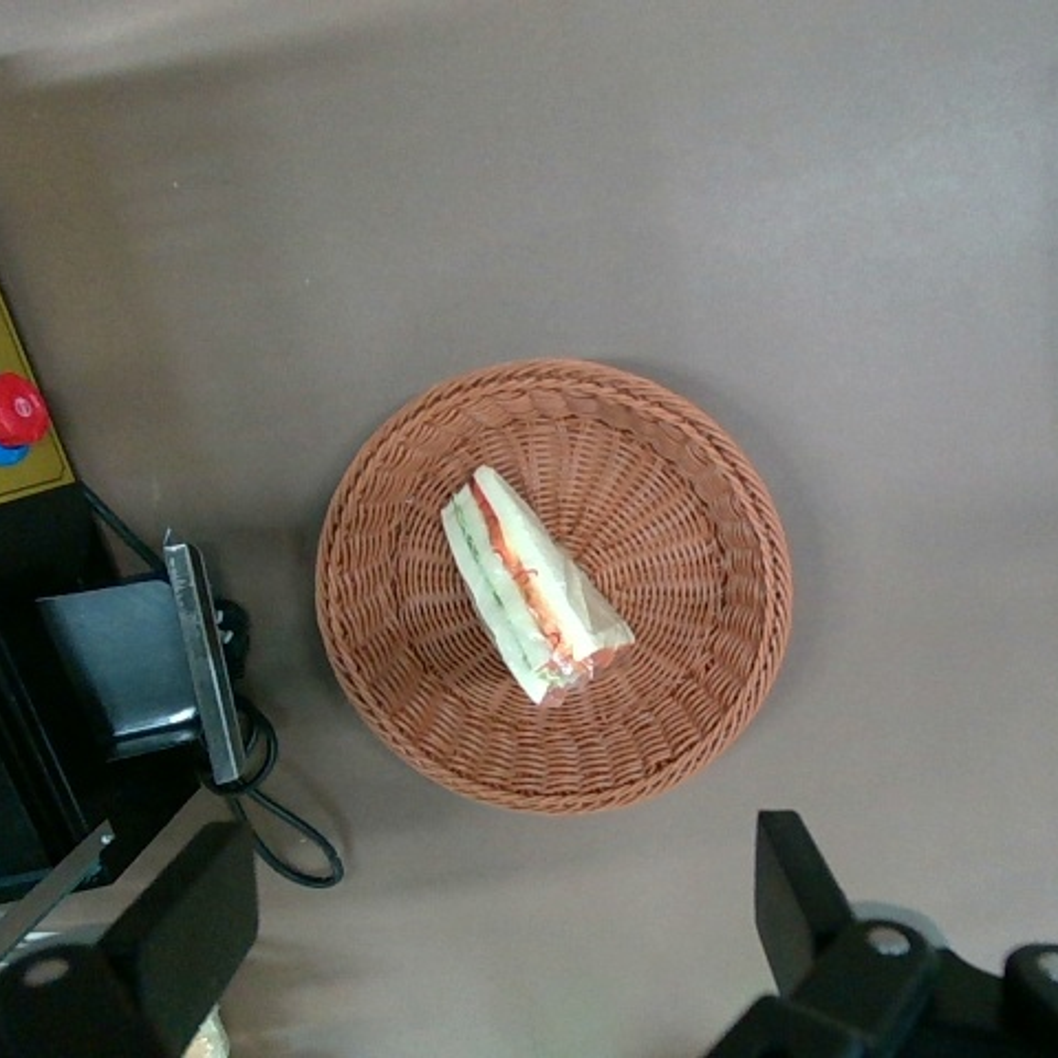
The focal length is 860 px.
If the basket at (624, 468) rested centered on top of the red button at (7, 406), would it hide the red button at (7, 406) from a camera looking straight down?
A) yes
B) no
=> A) yes
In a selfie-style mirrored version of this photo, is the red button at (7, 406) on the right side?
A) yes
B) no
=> A) yes
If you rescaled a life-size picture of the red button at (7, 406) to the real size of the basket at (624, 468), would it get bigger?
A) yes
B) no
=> A) yes
